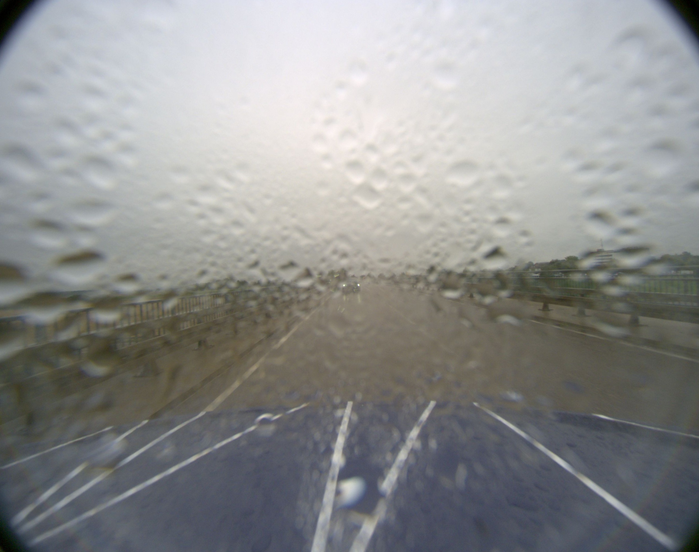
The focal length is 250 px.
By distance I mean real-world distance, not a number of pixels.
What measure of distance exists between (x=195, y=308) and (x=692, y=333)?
11.6 meters

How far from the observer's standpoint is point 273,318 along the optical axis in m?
9.66

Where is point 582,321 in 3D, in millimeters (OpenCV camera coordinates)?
(6745, 1234, 7133)

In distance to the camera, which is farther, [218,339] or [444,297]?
[444,297]

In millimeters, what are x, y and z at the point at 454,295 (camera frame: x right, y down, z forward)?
(6822, 1081, 16174)

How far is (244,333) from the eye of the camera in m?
7.09

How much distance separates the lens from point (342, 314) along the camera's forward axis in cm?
1056

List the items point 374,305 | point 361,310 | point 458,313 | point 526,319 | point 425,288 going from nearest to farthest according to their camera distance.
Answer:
point 526,319
point 458,313
point 361,310
point 374,305
point 425,288

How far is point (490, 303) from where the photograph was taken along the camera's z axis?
38.2 feet

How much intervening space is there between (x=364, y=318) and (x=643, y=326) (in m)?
7.60

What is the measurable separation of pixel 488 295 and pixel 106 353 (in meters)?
12.9

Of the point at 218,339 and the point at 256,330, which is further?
the point at 256,330

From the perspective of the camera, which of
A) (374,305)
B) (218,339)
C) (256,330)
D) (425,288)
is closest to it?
(218,339)

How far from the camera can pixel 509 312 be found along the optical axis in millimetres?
9278

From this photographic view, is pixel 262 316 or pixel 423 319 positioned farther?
pixel 423 319

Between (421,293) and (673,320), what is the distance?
15.8 metres

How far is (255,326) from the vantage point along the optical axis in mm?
7683

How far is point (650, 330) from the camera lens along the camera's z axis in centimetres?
577

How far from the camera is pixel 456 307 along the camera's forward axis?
37.6 feet

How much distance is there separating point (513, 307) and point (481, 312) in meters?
1.68

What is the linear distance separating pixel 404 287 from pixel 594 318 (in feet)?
69.1

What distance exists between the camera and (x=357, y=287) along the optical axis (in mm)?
25670

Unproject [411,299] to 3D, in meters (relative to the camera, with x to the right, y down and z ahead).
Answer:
(3.80, 1.32, 15.49)
